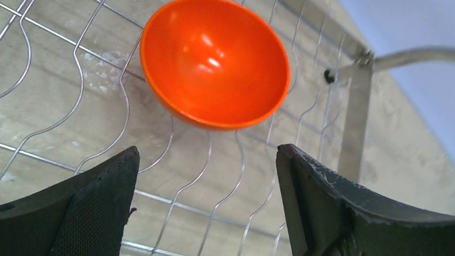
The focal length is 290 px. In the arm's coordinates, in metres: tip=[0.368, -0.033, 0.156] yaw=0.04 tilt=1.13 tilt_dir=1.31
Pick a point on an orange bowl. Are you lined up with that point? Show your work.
Orange bowl: at (214, 59)
Where the gripper would land if it went straight down: (133, 151)
Error right in the image ≈ 0.043 m
Error up in the image ≈ 0.076 m
Image right, in the arm's axes = (cos(yaw), sin(yaw)) = (cos(0.04), sin(0.04)) = (0.999, 0.040)
Image up, in the arm's axes = (-sin(yaw), cos(yaw)) = (-0.040, 0.999)
Move = error right · image right + error up · image up = 0.043 · (0.999, 0.040) + 0.076 · (-0.040, 0.999) = (0.040, 0.078) m
Goal = tip + move = (0.368, -0.033) + (0.040, 0.078) = (0.408, 0.045) m
Distance to move = √(0.040² + 0.078²) = 0.088 m
Lined up (within 0.02 m)? 0.088 ≥ 0.02, so no
